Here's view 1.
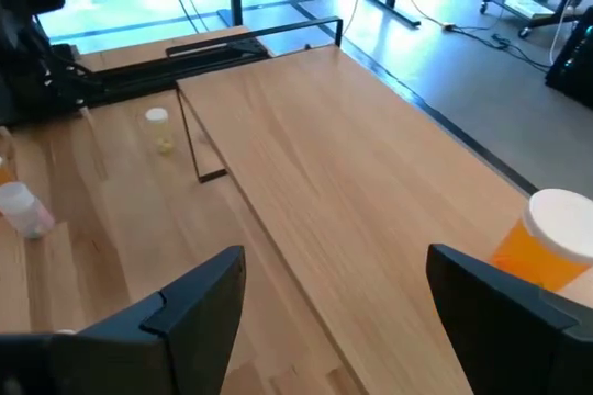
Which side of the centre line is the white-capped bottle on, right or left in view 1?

left

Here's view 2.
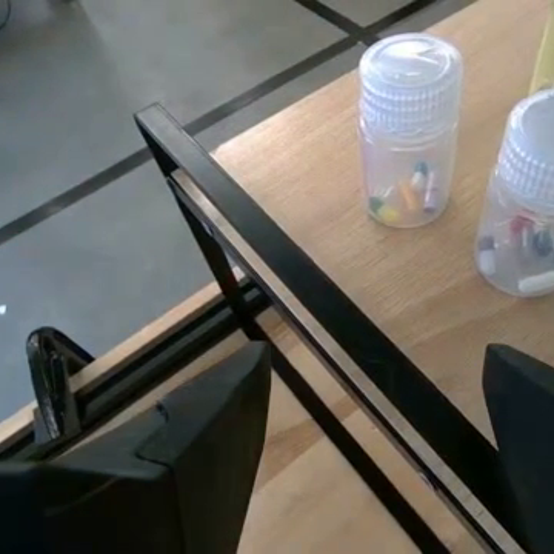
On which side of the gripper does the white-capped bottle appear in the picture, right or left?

right

